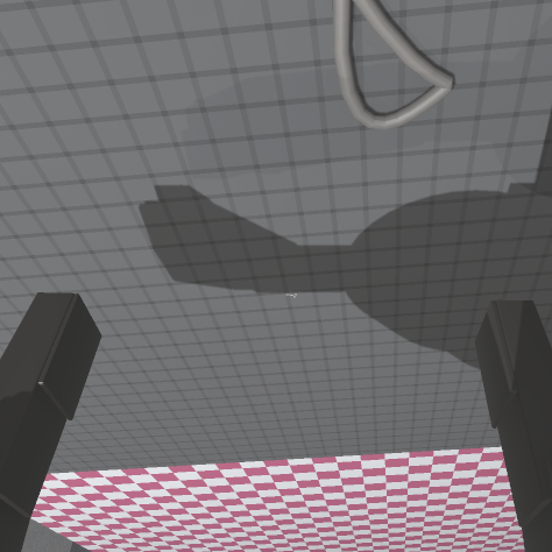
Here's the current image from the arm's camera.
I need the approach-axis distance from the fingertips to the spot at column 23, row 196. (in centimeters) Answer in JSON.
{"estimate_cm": 5.1}
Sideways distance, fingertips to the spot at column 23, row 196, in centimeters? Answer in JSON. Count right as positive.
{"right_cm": -8.9}
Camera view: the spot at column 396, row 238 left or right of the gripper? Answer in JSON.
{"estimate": "right"}
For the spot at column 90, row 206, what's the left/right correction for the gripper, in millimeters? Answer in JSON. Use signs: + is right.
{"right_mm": -69}
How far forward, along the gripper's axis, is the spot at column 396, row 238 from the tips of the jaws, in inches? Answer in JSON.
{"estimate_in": 2.2}
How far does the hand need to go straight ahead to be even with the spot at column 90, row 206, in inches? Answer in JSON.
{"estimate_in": 2.1}
